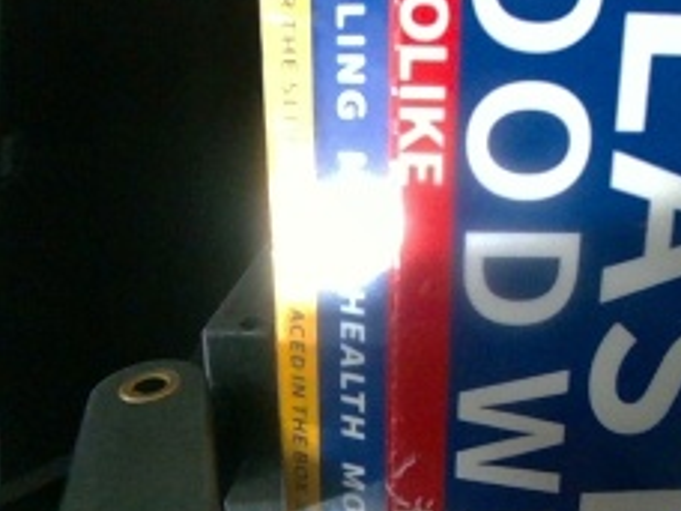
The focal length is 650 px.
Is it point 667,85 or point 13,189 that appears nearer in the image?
point 667,85

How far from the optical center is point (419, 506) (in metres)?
0.076

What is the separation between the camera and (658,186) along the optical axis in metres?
0.061

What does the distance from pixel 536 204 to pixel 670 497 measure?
0.039 m

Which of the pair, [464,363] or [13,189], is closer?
[464,363]

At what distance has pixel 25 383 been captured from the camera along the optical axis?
0.847 metres

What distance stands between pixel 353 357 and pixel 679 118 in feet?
0.137

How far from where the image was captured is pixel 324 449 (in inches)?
2.98

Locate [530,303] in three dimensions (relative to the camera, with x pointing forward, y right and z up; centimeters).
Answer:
(6.7, 2.0, -0.5)

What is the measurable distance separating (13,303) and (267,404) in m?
0.835

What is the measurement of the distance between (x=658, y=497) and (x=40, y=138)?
832mm

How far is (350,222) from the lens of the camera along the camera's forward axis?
0.221 ft

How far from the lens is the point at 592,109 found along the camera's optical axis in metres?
0.060

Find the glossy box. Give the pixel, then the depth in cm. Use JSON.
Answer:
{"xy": [637, 243], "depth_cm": 6.3}

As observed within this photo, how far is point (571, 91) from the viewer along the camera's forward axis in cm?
6.0

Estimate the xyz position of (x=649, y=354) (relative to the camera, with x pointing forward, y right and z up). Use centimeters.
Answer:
(6.7, 3.4, -1.1)

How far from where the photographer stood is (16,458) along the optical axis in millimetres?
863
